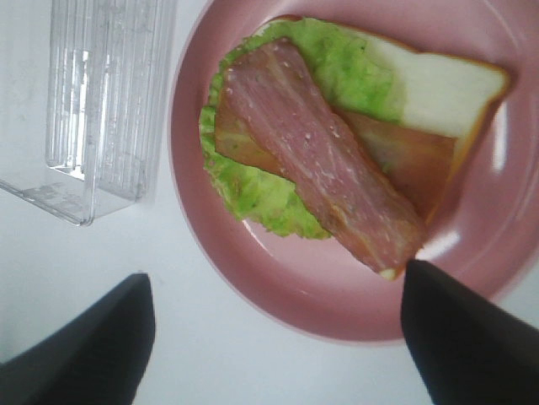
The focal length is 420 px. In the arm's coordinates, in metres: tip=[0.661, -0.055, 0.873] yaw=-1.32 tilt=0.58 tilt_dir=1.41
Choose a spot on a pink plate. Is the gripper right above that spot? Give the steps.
Pink plate: pixel (337, 316)
Going straight down, the gripper lands at: (368, 228)
Gap right in the picture ≈ -0.019 m
Gap up in the picture ≈ -0.054 m
Picture right, in the arm's axes = (cos(yaw), sin(yaw)) = (cos(-1.32), sin(-1.32)) = (0.248, -0.969)
Picture up, in the arm's axes = (-sin(yaw), cos(yaw)) = (0.969, 0.248)
Move = gap right × picture right + gap up × picture up = -0.019 × (0.248, -0.969) + (-0.054) × (0.969, 0.248) = (-0.057, 0.005) m
Target = tip + move = (0.661, -0.055) + (-0.057, 0.005) = (0.604, -0.050) m
Length of the move = √((-0.057)² + 0.005²) = 0.057 m
Lined up (within 0.02 m)? 0.057 ≥ 0.02, so no
